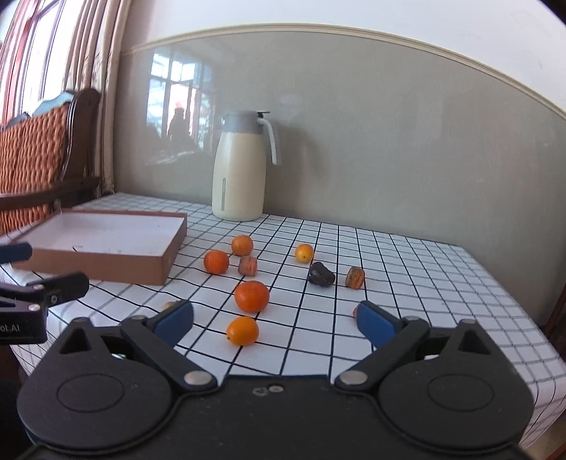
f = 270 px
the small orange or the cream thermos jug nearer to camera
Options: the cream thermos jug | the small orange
the small orange
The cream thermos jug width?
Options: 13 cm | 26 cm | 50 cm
13 cm
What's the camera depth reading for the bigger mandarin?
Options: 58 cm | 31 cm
31 cm
